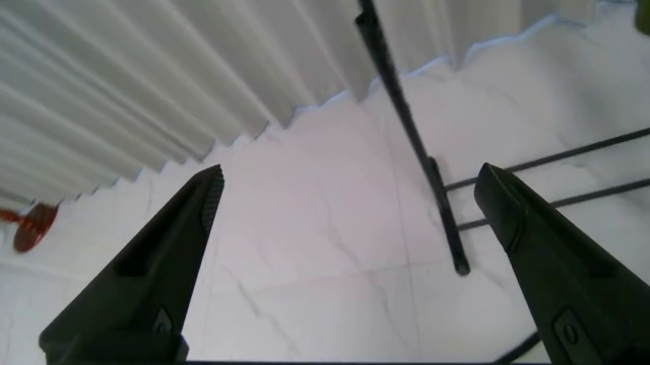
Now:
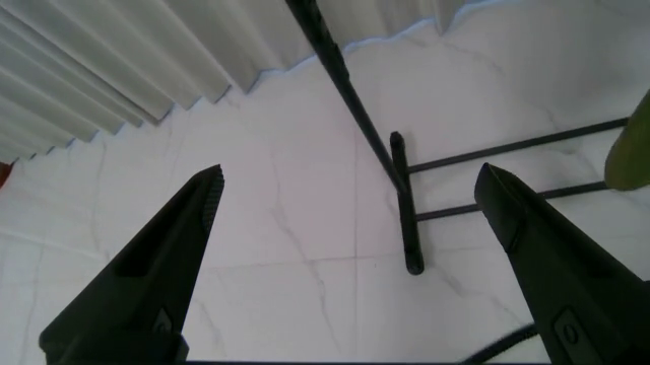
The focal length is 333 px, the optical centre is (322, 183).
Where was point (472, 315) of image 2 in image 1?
[516, 305]
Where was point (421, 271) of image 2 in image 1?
[468, 272]
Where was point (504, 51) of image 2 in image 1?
[513, 82]
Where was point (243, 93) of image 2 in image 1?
[281, 128]
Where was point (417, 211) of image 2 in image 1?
[458, 222]
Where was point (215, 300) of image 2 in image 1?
[284, 313]
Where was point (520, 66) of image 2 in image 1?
[529, 95]
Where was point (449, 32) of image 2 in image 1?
[463, 68]
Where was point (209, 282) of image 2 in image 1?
[276, 298]
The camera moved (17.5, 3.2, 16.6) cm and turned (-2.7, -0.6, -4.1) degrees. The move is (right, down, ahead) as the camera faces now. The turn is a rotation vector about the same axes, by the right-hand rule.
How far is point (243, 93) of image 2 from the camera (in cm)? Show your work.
In image 1: (281, 128)
Lens distortion: small
Without the rotation = (281, 128) rotated by (2.7, 0.6, 4.1) degrees = (289, 109)
Shift in x = 289 − 243 = 46 px
Pixels from centre = 289 − 322 = -33 px
Depth = (focal length × move right − pixels from centre × move ahead) / shift = (333 × 17.5 − (-33) × 16.6) / 46 = (5827.5 − (-547.8)) / 46 = 6375.3 / 46 = 138.6 cm
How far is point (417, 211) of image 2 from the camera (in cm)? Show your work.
In image 1: (458, 222)
Lens distortion: small
Without the rotation = (458, 222) rotated by (2.7, 0.6, 4.1) degrees = (459, 216)
Shift in x = 459 − 417 = 42 px
Pixels from centre = 459 − 322 = 137 px
Depth = (focal length × move right − pixels from centre × move ahead) / shift = (333 × 17.5 − 137 × 16.6) / 42 = (5827.5 − 2274.2) / 42 = 3553.3 / 42 = 84.6 cm
